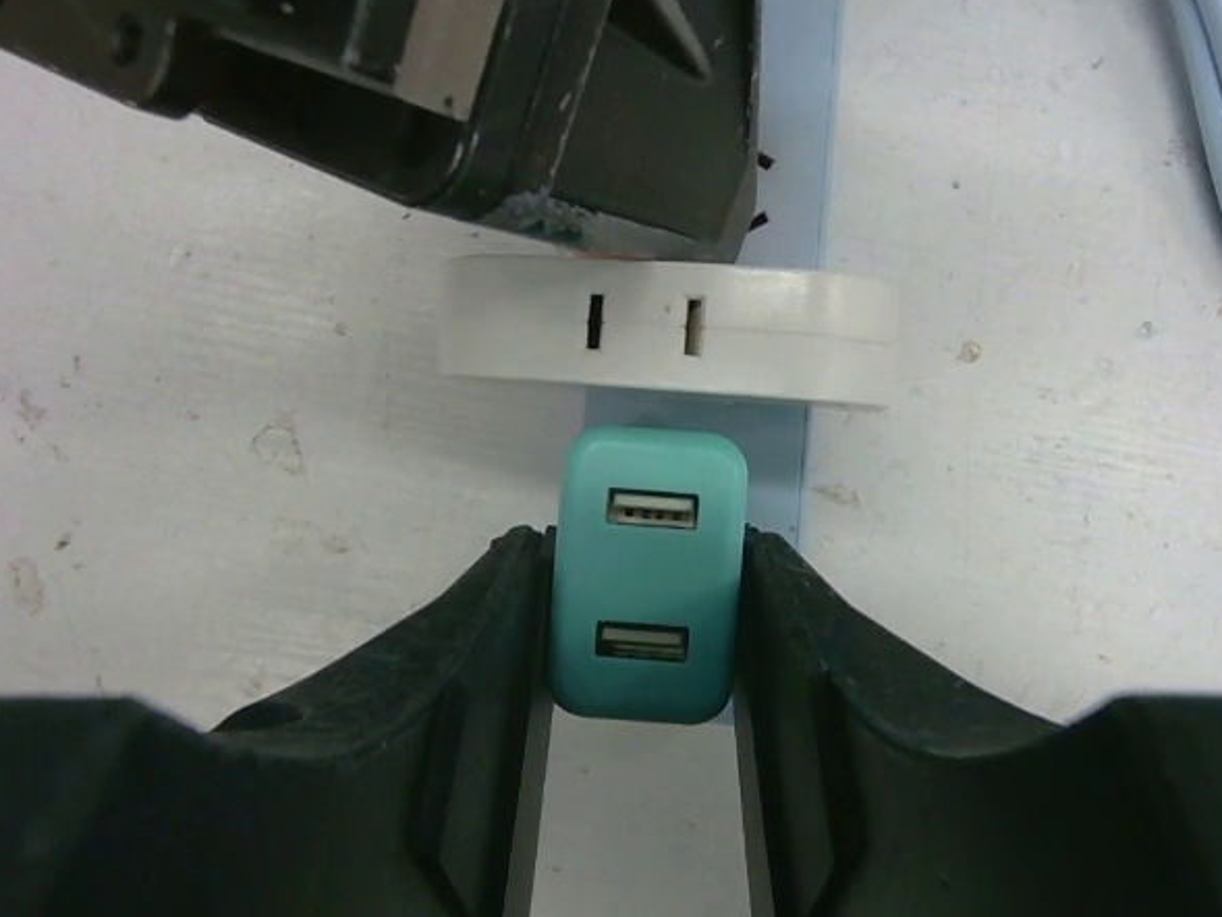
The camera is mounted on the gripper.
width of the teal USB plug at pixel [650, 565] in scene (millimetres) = 26
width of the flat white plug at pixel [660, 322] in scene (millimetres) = 18
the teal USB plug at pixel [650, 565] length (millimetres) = 41
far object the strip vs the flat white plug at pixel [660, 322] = strip
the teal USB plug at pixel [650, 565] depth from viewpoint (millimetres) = 125
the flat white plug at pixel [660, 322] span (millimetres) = 63
